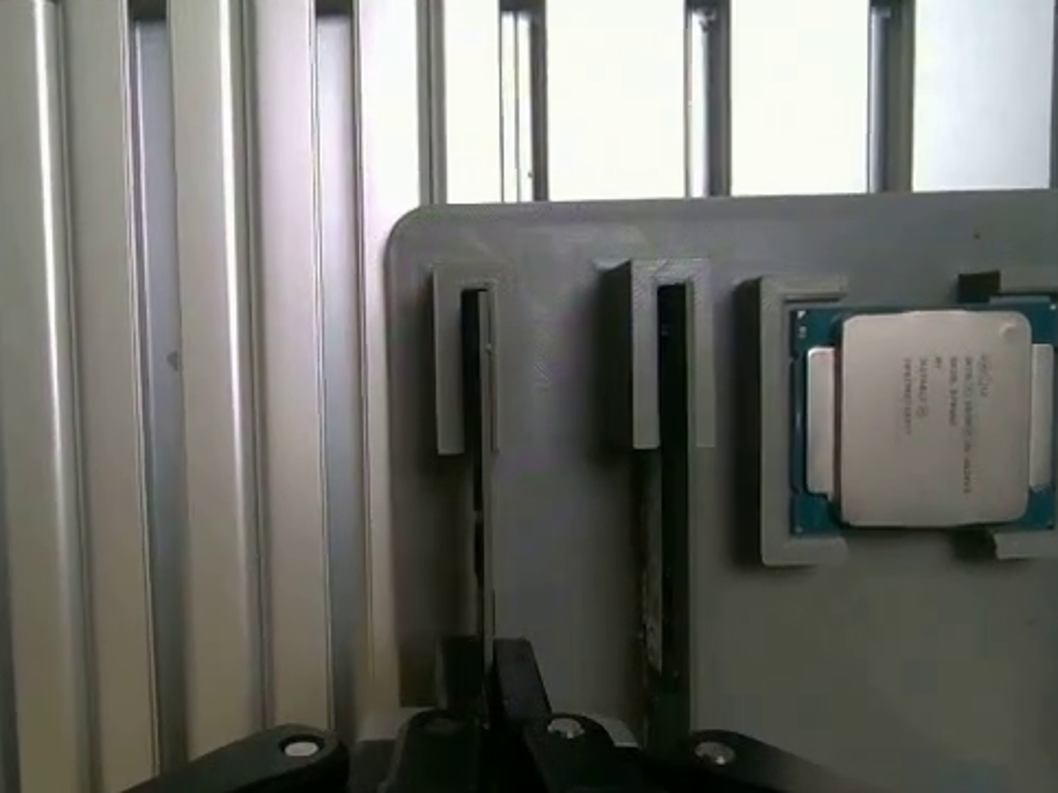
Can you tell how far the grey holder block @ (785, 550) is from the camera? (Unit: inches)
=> 6.7 in
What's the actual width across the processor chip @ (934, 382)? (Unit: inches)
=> 1.5 in
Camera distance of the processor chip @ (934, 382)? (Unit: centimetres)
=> 16.5 cm
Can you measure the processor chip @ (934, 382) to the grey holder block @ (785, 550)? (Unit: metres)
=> 0.043 m
